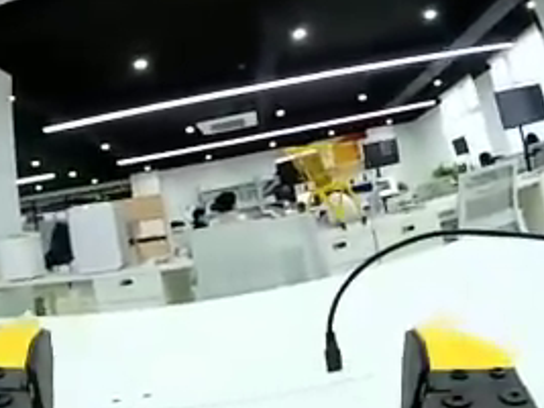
Depth estimate for the spot at (43,178), please. Give it in feet. Reply in plain English. Close to 17.6 feet.
Please verify whether the lens is less than 3 feet from the spot at (219,245). Yes or no? No
How far away from the viewer does the spot at (198,253) sit in feet? Reply in plain English. 5.1 feet, roughly.
From this vantage point, how far off is the spot at (504,139) in feet? Reply in plain English. 17.7 feet.
Can you measure the spot at (420,172) to the spot at (43,178) in feet? Reply in plain English. Estimated: 17.1 feet.
Find the depth of the spot at (510,62). Give it in feet. Reply in plain English. 18.5 feet or so.
